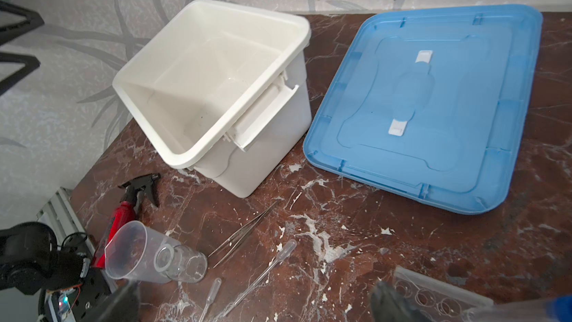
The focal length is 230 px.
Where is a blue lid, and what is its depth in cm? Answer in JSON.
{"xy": [433, 80], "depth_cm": 36.1}
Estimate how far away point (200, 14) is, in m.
0.478
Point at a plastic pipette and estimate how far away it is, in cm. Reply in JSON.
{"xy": [286, 250], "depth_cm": 32.9}
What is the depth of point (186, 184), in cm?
48.2
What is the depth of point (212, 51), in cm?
54.1
